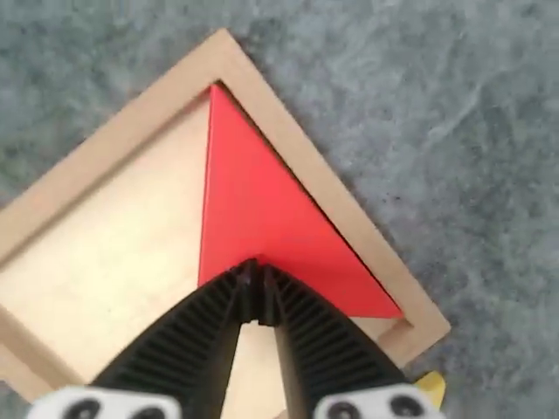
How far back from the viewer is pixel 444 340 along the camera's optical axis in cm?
14.6

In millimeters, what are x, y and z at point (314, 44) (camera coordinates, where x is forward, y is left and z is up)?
(122, -12, 49)

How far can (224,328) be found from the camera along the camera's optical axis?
9.6 centimetres

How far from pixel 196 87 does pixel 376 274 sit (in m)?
0.08

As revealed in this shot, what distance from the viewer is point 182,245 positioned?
12.9 centimetres

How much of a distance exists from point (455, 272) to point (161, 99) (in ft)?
0.38

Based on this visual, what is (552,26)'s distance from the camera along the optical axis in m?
0.13

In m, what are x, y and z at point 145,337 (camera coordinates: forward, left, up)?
(0.090, 0.029, -0.030)

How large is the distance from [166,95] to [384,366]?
9.3 centimetres

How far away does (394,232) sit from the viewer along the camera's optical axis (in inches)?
5.35

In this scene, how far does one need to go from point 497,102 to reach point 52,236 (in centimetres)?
14.9

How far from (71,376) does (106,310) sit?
0.03 m

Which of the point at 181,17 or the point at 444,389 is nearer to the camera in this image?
the point at 181,17

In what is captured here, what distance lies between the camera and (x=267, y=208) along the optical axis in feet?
0.40

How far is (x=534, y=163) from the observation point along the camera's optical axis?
0.14 meters

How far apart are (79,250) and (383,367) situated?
0.319 ft

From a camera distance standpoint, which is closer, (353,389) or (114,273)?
(353,389)

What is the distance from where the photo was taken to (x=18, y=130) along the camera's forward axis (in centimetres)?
11.9

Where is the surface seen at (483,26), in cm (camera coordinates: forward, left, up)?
(12.5, -6.6, 5.6)

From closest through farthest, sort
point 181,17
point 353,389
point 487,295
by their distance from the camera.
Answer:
1. point 353,389
2. point 181,17
3. point 487,295

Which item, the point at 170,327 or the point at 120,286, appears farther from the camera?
the point at 120,286

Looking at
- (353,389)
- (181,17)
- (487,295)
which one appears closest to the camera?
(353,389)

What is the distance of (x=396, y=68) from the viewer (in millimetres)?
125
